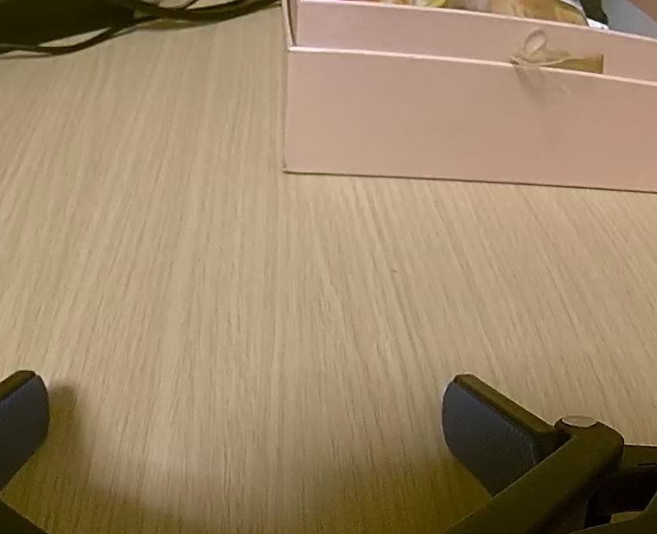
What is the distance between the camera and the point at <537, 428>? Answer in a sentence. The range from the camera to the point at <537, 428> is 10.7 cm.
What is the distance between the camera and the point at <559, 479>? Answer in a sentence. The range from the camera to the point at <559, 479> is 8.3 cm.
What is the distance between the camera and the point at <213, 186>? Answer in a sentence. The range from the camera to the point at <213, 186> is 23.4 cm.
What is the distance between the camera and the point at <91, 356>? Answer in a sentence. The range from the camera to the point at <91, 356> is 17.0 cm.
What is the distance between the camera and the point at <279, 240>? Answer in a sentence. The range from the camera to the point at <279, 240> is 21.4 cm.
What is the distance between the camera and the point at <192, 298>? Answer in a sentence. The range from the camera to the point at <192, 298> is 19.1 cm.
